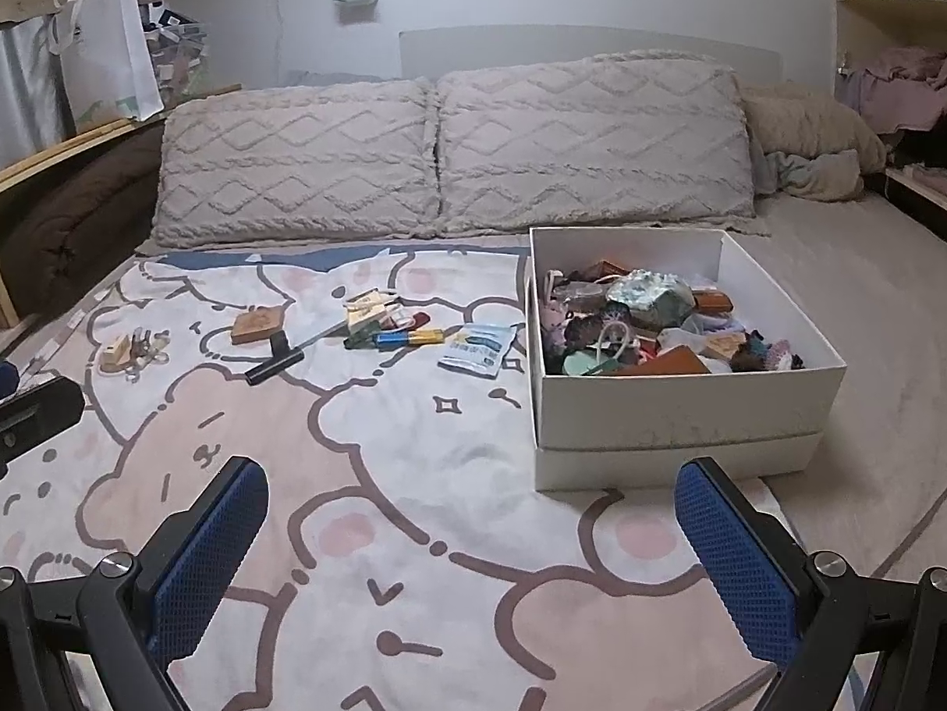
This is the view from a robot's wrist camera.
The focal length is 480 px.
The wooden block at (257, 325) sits 62.7 centimeters from the camera.
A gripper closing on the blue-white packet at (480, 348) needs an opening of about 6.9 centimeters.
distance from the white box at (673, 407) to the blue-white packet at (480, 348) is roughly 26.2 centimeters
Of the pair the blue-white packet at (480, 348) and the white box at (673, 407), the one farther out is the blue-white packet.
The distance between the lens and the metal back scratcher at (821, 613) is 5.1 centimeters.
